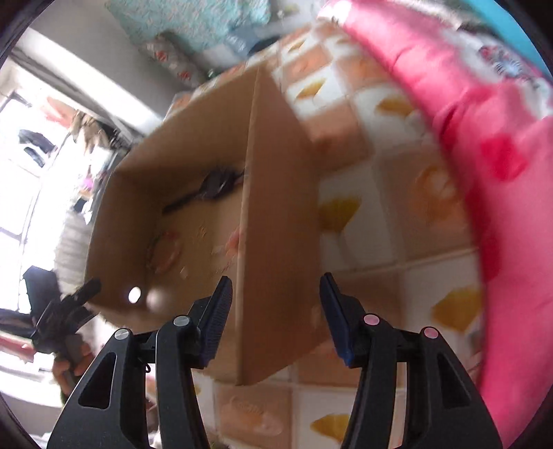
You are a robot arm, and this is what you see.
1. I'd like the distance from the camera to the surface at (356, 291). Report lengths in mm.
It's 160 mm away.
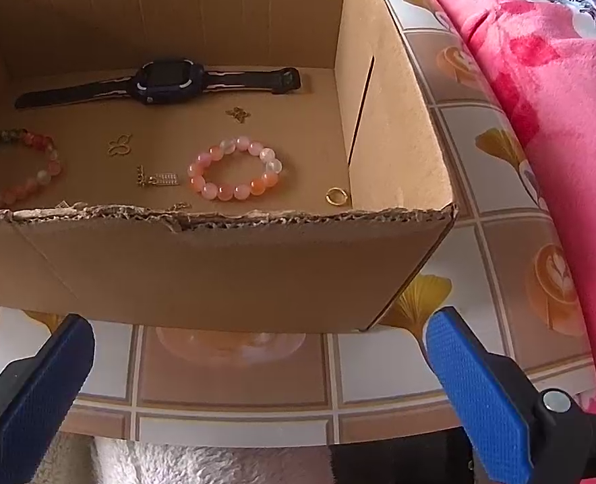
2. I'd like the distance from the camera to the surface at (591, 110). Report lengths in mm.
It's 271 mm away.
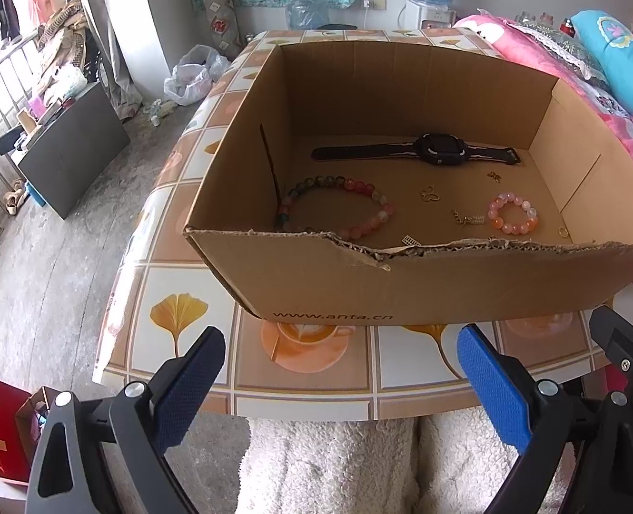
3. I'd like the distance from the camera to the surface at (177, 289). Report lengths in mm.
It's 227 mm away.
